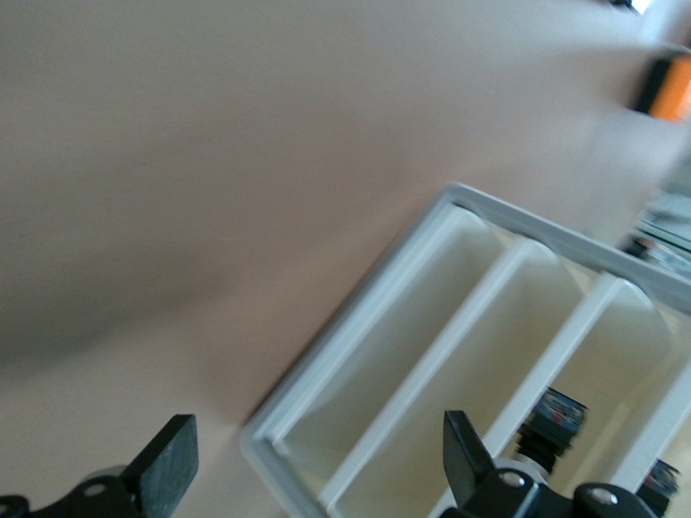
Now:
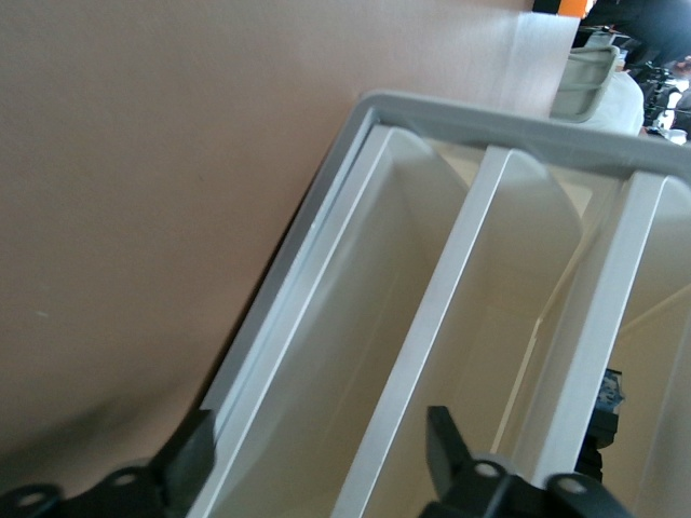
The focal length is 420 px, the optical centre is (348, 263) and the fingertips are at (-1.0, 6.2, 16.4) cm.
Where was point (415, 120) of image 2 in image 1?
[479, 207]
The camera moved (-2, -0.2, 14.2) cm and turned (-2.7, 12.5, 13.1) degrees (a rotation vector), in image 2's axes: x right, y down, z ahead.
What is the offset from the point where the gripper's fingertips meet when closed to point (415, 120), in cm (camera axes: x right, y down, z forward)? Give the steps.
In image 1: (479, 207)
Lens distortion: small
Without the rotation = (479, 207) rotated by (2.7, -12.5, -13.1) degrees = (367, 172)
Parallax in y = 172 − 120 = 52 px
Pixels from centre = 172 − 263 = -91 px
Depth = (focal length × move down − pixels from centre × move ahead) / parallax = (420 × (-0.2) − (-91) × 14.2) / 52 = (-84 − (-1292.2)) / 52 = 1208.2 / 52 = 23.2 cm
Right of the camera = (x − centre x) × depth / focal length = (415 − 348) × 23.2 / 420 = 3.7 cm
Down from the camera = (y − centre y) × depth / focal length = (120 − 263) × 23.2 / 420 = -7.9 cm
From the fingertips = (right, down, depth) − fingertips = (3.7, -7.9, 23.2) − (-1.0, 6.2, 16.4) = (4.7, -14.1, 6.8) cm
Would closing now pinch that exact spot? no
